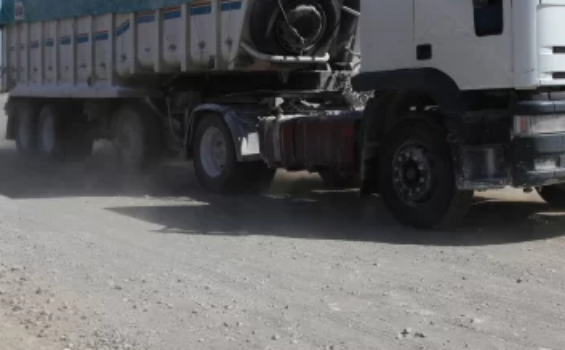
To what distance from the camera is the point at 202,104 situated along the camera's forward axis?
12.5m

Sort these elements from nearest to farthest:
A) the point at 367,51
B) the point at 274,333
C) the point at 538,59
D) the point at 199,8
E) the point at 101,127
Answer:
the point at 274,333 < the point at 538,59 < the point at 367,51 < the point at 199,8 < the point at 101,127

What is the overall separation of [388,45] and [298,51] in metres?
2.59

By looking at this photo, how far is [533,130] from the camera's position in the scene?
7.75m

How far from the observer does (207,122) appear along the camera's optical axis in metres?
12.4

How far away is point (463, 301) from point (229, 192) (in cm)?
625

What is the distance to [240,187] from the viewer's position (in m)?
11.9

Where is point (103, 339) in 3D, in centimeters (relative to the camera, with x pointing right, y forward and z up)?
(-103, 526, -95)

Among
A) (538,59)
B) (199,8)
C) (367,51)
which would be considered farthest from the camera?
(199,8)

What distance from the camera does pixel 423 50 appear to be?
871 cm

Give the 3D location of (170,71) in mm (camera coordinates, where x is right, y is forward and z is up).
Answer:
(-1635, 13398, 1520)

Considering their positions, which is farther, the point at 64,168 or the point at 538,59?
the point at 64,168

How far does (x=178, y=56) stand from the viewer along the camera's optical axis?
12.9 meters

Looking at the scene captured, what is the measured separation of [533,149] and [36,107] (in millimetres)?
12777

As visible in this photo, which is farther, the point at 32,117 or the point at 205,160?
the point at 32,117

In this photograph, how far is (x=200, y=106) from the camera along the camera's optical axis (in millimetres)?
12404

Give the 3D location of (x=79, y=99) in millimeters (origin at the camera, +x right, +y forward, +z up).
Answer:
(-3609, 16306, 1335)

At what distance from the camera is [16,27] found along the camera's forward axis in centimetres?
1908

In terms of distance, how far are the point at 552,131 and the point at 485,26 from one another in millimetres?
1102

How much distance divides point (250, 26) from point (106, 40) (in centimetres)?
442

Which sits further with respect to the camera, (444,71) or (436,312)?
(444,71)

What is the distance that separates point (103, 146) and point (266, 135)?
762 centimetres

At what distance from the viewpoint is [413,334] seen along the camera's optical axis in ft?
17.3
